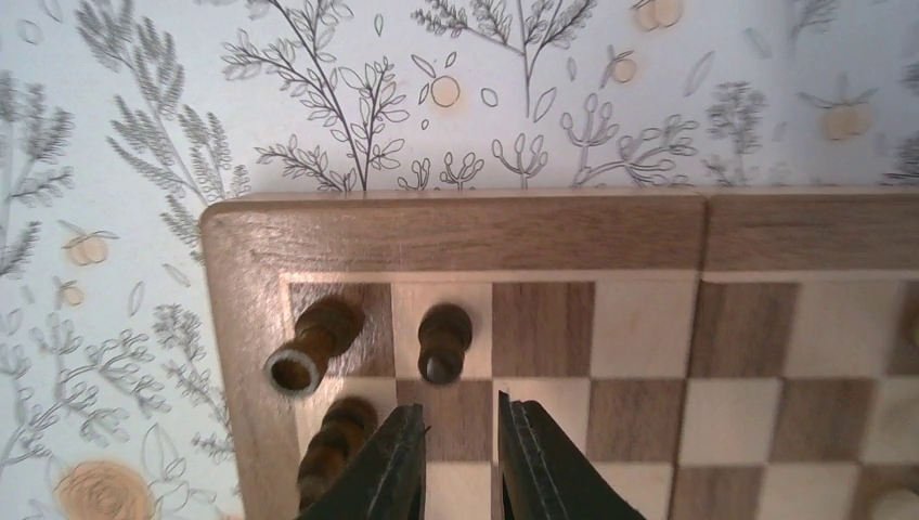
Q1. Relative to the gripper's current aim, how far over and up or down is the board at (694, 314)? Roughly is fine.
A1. right: 6 centimetres; up: 0 centimetres

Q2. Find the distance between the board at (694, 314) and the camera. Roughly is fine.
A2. 13 centimetres

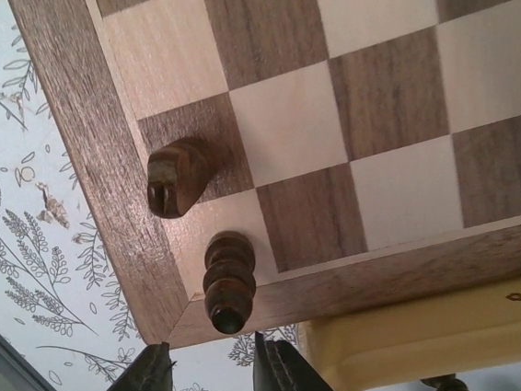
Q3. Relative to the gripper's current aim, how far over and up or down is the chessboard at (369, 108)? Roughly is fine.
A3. right: 4 centimetres; up: 5 centimetres

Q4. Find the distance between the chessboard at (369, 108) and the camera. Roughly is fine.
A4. 12 centimetres

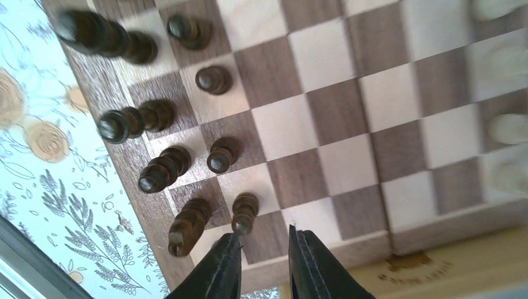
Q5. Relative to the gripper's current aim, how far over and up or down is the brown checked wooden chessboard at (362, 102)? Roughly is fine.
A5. right: 5 centimetres; up: 3 centimetres

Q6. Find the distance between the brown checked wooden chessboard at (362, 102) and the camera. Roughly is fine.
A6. 14 centimetres

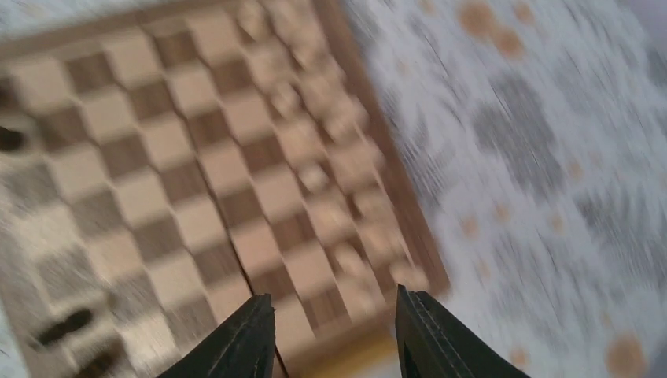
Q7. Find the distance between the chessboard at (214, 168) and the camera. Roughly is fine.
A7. 24 centimetres

